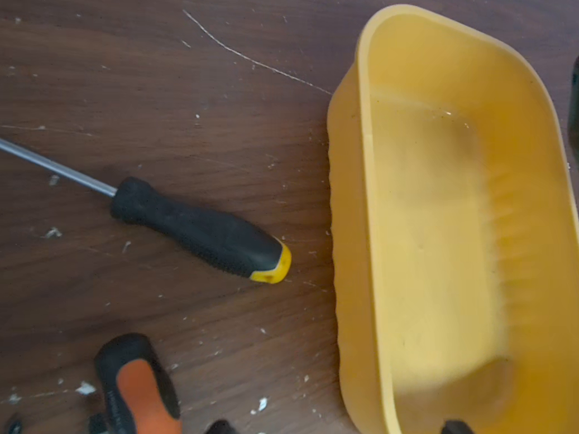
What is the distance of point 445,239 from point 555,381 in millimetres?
108

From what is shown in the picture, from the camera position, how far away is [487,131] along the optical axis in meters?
0.283

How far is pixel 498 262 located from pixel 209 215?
217 millimetres

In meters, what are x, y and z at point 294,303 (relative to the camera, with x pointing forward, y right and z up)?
(0.217, 0.004, -0.046)

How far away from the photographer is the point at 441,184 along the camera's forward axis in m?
0.275

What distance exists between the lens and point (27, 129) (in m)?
0.192

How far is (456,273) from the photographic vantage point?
261 mm

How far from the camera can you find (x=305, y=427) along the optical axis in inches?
8.04

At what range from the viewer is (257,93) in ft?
0.785

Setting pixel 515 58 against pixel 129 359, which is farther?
pixel 515 58

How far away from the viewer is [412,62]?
0.830 feet

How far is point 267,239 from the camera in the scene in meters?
0.194

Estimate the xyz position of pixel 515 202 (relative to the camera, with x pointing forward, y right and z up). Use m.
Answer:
(0.264, 0.171, 0.010)

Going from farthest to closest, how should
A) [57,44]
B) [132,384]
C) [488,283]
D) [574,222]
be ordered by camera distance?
[488,283]
[574,222]
[57,44]
[132,384]

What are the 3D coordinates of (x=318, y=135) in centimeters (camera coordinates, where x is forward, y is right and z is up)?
(24.8, 2.1, 5.0)

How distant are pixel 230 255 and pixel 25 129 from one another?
0.109m

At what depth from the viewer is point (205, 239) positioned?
18.8 cm

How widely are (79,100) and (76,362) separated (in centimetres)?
11.7

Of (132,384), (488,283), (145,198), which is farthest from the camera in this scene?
(488,283)

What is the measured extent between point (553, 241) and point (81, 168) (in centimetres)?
28.9

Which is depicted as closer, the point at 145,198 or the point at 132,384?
the point at 132,384

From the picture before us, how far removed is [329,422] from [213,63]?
0.206 metres

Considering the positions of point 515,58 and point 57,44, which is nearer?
point 57,44
